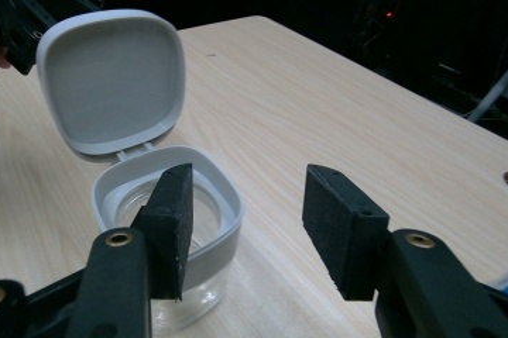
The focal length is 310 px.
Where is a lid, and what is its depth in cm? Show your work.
Position in the image: (109, 54)
Edge pixels: (46, 98), (182, 59)
Size in the image = sqrt((182 - 46)**2 + (98 - 59)**2) = 141 px
True size ~ 7.2 cm
Distance from the camera = focal length * true size / size in the image = 310 * 7.2 / 141 = 15.8 cm
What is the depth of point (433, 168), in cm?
36.3
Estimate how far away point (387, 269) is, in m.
0.073
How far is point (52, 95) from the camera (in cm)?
15.0
